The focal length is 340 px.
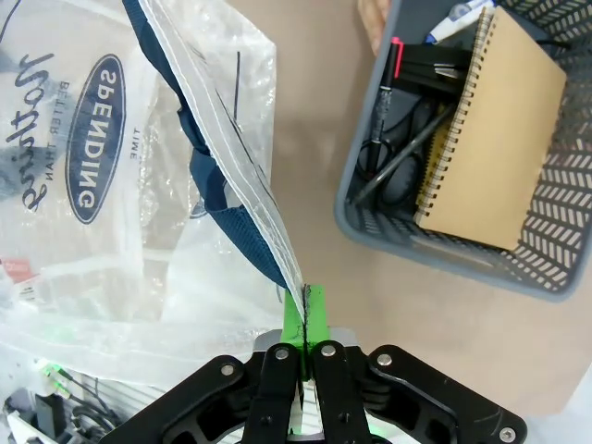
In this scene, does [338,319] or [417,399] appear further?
[338,319]

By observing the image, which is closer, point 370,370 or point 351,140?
point 370,370

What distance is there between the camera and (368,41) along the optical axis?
308 mm

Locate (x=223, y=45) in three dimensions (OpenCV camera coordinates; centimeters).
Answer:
(-7.5, -18.8, 30.5)

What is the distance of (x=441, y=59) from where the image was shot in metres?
0.260

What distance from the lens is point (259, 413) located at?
76mm

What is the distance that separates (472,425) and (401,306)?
30.1 cm

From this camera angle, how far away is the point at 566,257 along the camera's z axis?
0.235m

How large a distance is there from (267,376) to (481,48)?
0.952ft

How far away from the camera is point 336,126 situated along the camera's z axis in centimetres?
32.7

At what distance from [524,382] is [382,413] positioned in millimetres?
431

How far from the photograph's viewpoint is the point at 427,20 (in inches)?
11.45

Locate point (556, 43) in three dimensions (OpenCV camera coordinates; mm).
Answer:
(307, -219, 264)

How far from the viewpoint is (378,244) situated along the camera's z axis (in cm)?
20.4

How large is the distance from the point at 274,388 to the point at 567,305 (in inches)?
17.99

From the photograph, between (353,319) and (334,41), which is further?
(353,319)

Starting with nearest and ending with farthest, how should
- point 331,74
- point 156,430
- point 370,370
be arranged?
point 156,430
point 370,370
point 331,74

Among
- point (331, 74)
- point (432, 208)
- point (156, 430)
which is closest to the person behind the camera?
point (156, 430)

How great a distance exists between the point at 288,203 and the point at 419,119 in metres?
0.158

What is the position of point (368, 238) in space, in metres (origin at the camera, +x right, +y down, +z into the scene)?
(0.045, 0.006, 0.205)

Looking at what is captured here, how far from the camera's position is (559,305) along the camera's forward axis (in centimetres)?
34.1

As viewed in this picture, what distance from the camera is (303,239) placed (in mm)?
349

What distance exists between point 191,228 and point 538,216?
0.366 meters
